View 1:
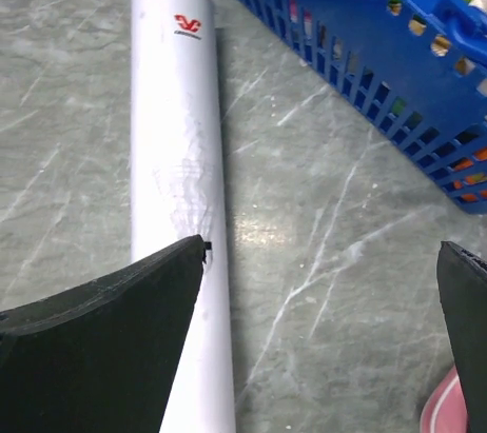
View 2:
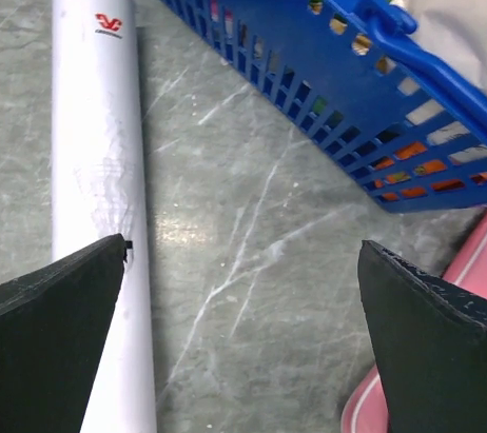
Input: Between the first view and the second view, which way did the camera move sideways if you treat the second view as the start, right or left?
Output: left
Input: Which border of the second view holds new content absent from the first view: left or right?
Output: right
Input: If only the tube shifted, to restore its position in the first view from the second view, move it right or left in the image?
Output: right
